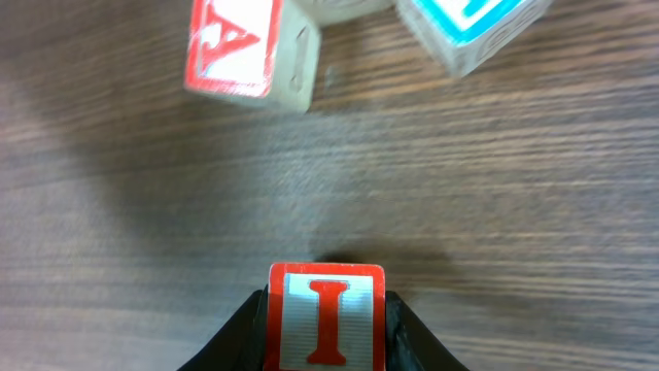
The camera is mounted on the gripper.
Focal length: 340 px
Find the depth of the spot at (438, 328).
0.11 metres.
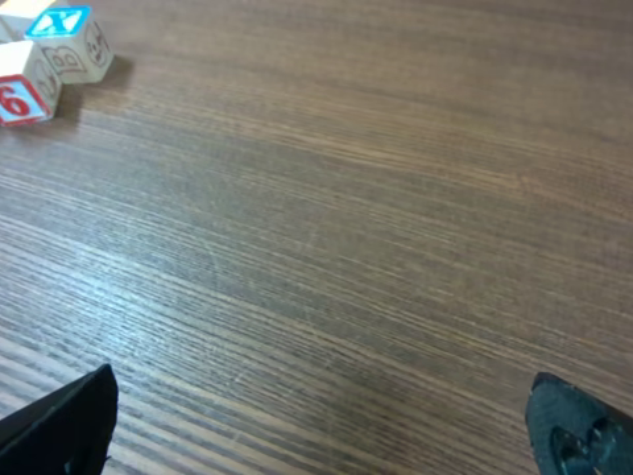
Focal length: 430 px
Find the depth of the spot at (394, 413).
0.14 metres.
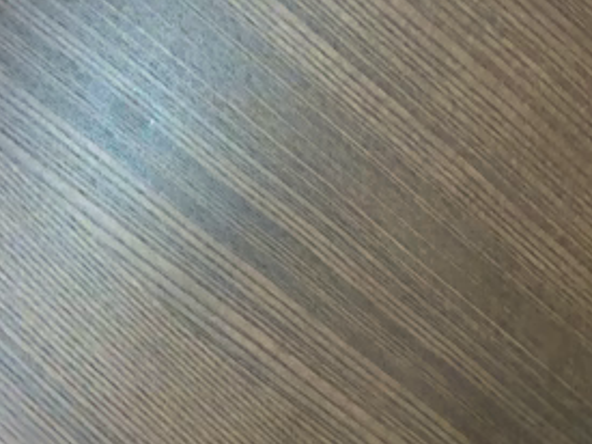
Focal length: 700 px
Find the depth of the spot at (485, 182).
0.23 metres.
